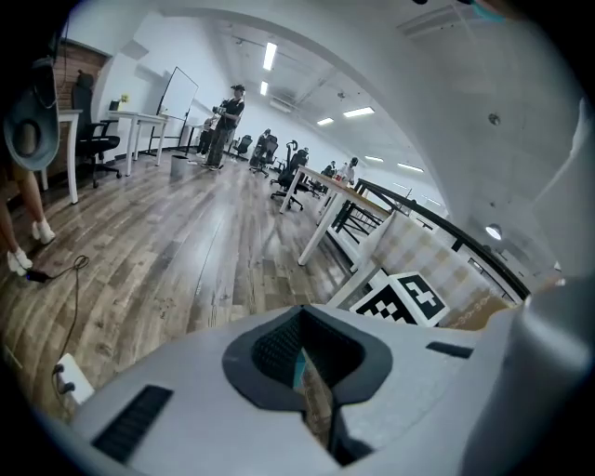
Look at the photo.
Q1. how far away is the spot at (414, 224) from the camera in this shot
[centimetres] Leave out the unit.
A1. 37.8

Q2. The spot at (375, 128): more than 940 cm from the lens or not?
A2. no

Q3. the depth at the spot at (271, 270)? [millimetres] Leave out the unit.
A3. 1040

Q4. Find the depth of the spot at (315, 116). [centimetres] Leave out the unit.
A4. 485.2

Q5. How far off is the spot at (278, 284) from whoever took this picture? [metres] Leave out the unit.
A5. 0.957

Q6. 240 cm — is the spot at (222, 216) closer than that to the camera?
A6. yes

